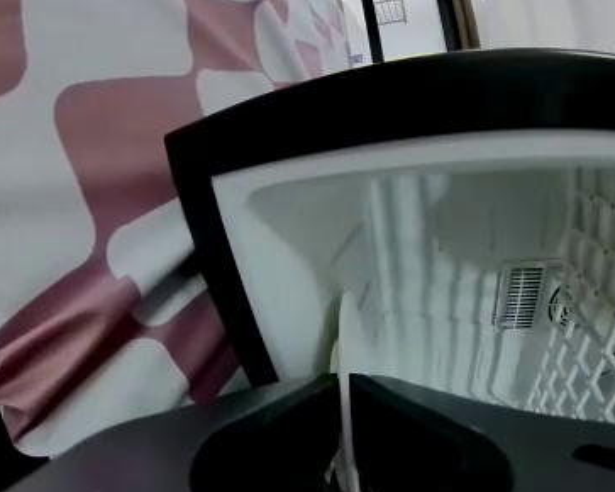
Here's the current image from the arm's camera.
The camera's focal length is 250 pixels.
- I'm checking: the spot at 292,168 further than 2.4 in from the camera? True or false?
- true
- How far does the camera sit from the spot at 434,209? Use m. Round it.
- 0.24 m
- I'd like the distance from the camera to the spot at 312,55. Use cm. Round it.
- 28 cm
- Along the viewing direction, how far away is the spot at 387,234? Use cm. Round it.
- 27 cm
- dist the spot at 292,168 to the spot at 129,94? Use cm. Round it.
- 9 cm
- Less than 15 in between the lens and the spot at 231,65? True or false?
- true
